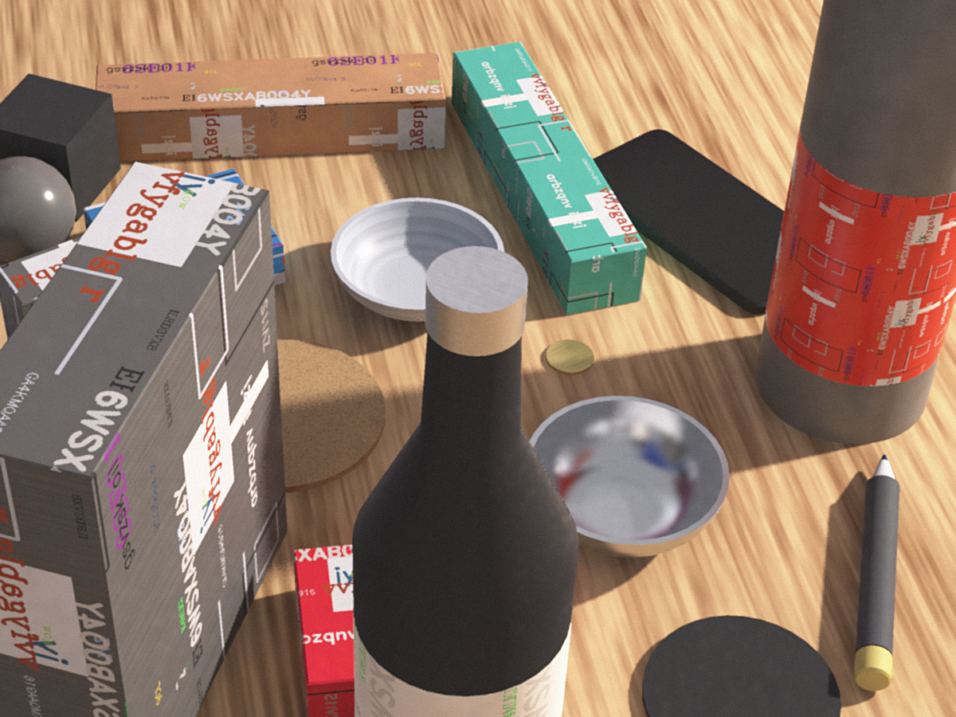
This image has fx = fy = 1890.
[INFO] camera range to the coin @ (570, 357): 97.0 cm
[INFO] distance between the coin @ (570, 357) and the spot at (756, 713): 23.4 cm
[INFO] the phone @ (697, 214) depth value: 104.9 cm
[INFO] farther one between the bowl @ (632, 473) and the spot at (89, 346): the bowl @ (632, 473)
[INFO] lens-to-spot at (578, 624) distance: 84.5 cm
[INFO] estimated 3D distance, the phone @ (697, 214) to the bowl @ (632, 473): 20.1 cm
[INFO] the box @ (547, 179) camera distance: 102.0 cm
